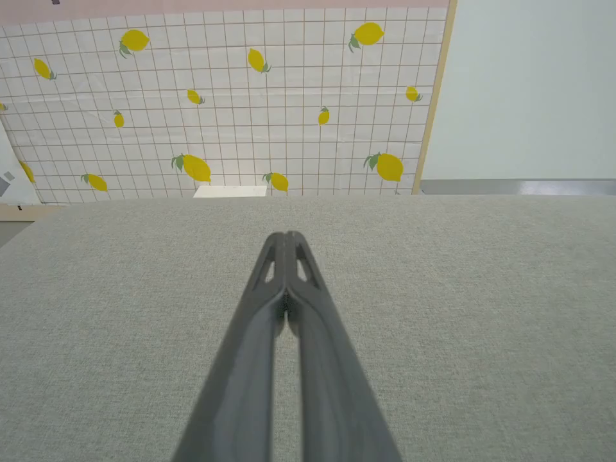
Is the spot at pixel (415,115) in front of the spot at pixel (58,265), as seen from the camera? no
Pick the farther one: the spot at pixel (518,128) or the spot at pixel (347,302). the spot at pixel (518,128)
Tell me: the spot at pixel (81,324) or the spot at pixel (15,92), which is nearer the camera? the spot at pixel (81,324)
